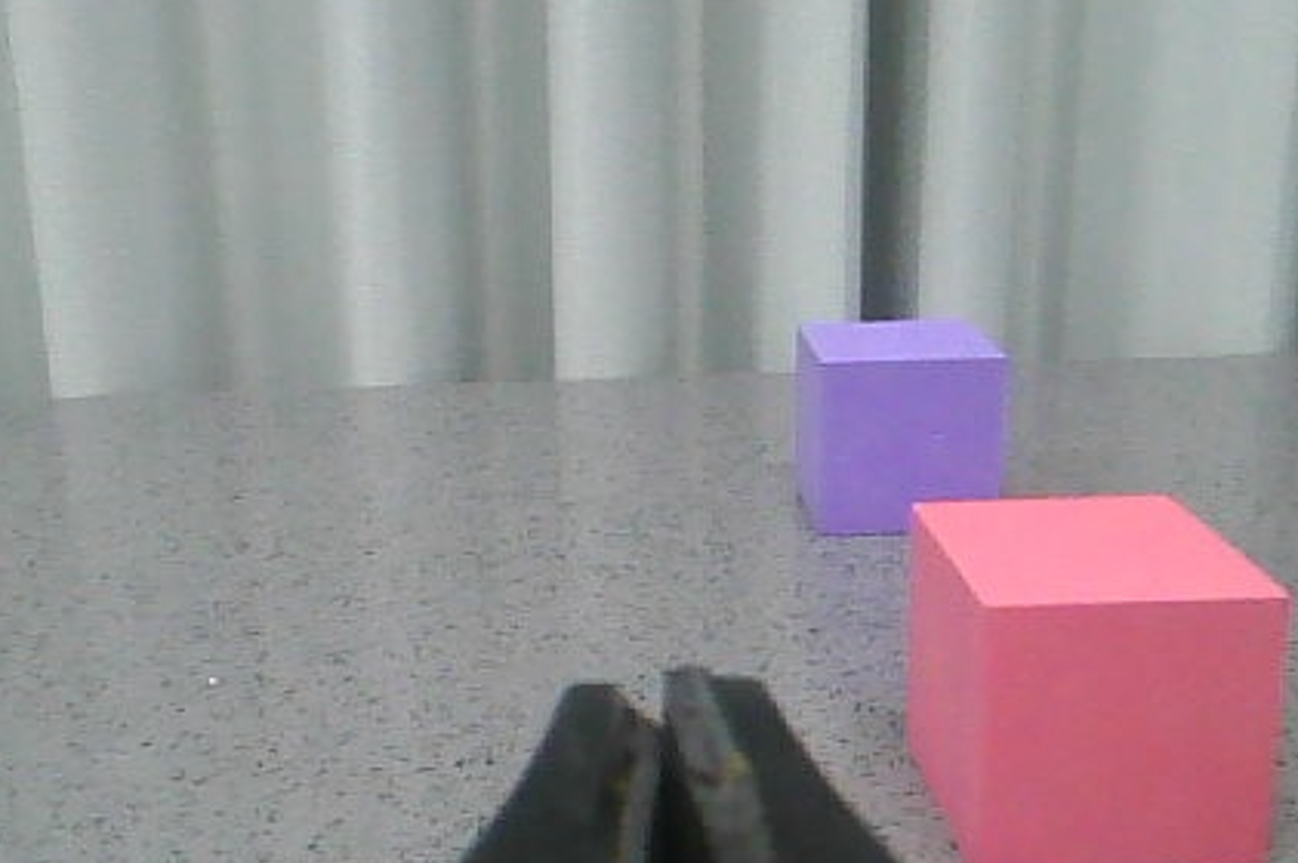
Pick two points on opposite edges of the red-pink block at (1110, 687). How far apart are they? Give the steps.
Real size ~ 8.0 cm
Endpoints: (911, 687), (1281, 687)
Size in the image = 1281 - 911 = 370 px
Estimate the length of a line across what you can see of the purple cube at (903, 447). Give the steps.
Real size ~ 7.5 cm
Endpoints: (903, 322), (903, 531)
Size in the image = 531 - 322 = 209 px
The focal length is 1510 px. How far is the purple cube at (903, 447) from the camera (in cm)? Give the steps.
Distance = focal length * real size / size in the image = 1510 * 7.5 / 209 = 54.2 cm
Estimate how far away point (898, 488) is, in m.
0.504
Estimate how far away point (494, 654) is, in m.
0.419
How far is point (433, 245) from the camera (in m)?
0.720
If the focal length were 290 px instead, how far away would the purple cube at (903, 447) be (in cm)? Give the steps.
Distance = focal length * real size / size in the image = 290 * 7.5 / 209 = 10.4 cm
